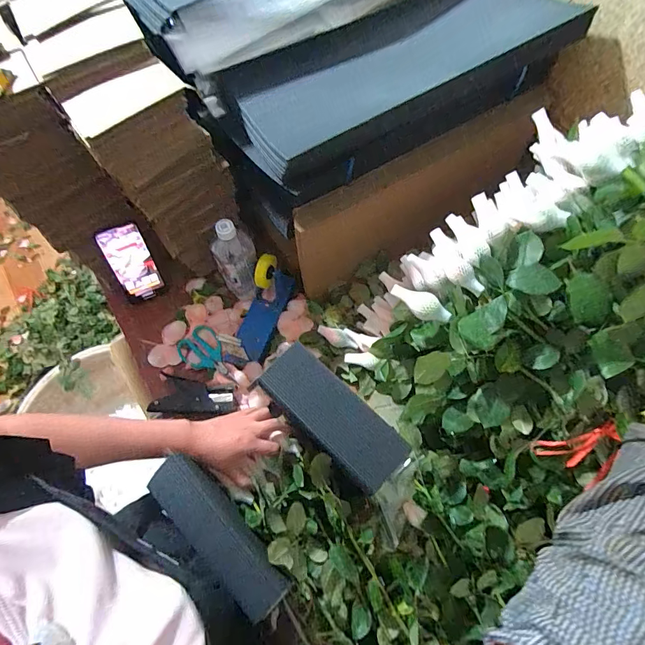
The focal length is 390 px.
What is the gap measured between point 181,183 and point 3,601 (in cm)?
54.6

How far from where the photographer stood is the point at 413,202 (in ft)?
2.361

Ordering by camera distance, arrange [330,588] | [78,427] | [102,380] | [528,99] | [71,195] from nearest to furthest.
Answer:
[78,427] → [330,588] → [71,195] → [528,99] → [102,380]

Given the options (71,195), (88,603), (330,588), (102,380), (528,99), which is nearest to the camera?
(88,603)

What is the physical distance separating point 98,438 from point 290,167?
430 millimetres

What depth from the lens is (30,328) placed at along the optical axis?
1.694 m

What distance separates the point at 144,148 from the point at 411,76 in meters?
0.390

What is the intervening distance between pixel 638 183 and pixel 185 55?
58.1 cm

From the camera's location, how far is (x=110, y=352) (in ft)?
4.194

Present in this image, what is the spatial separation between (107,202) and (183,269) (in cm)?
17.9

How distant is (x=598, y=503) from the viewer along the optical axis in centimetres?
34.2

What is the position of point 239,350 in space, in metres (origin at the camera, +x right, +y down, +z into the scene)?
(-0.151, 0.052, 0.716)

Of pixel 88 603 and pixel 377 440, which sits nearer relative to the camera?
pixel 88 603

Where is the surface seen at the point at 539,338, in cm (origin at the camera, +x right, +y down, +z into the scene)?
(28.1, 2.0, 51.0)

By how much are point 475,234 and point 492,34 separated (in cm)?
32.1

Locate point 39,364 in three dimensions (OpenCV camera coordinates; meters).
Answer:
(-1.173, 0.173, 1.636)

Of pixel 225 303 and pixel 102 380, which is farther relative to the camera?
pixel 102 380

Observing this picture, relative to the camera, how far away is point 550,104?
2.472 feet

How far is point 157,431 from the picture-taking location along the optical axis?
1.791ft

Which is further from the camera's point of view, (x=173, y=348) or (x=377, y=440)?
(x=173, y=348)

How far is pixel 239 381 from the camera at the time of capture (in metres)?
0.708

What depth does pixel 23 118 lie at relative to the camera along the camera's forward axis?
20.43 inches

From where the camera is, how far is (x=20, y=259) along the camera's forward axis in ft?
6.139
